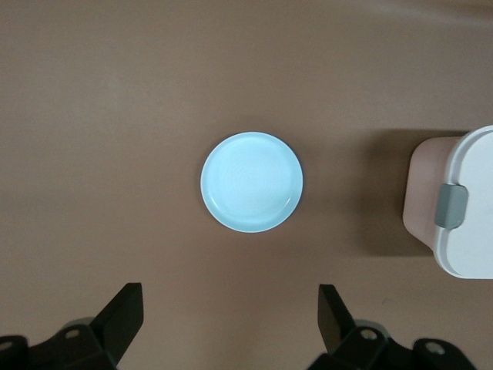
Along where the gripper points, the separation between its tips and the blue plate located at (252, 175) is 15.7 inches.
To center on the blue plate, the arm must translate right.
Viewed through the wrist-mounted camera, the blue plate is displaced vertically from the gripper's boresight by 2.0 inches up.
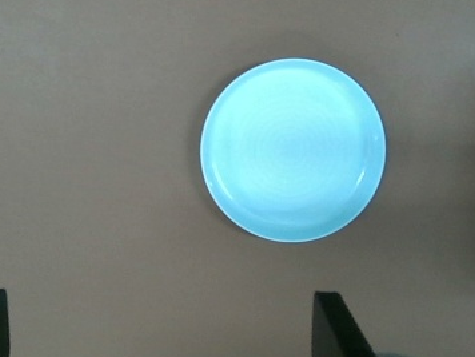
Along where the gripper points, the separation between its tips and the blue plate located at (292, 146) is 14.7 inches.
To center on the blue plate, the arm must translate right.
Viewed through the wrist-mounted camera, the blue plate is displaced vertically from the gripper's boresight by 0.3 inches up.
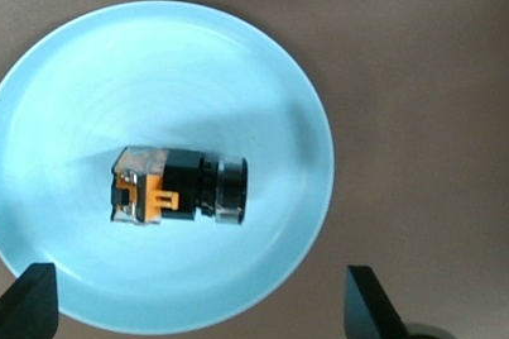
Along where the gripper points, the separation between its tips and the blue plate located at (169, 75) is 4.0 inches.
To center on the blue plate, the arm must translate left.
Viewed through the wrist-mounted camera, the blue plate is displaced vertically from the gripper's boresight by 2.8 inches up.
